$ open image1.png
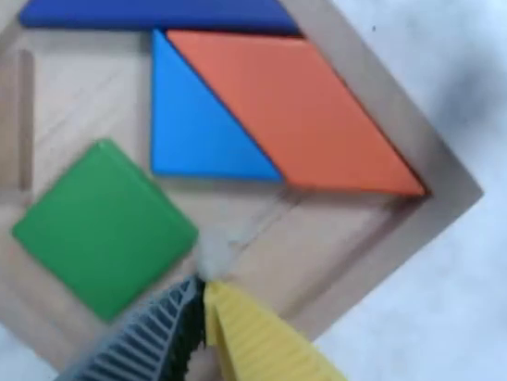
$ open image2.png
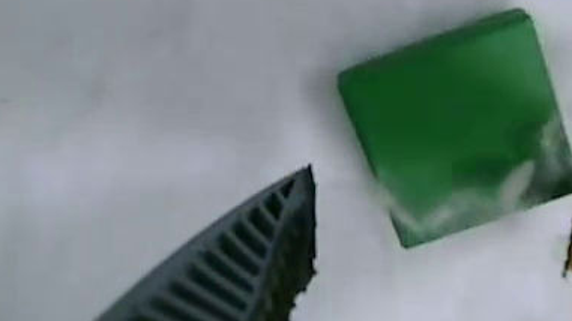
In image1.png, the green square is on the left.
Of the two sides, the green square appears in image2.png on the right.
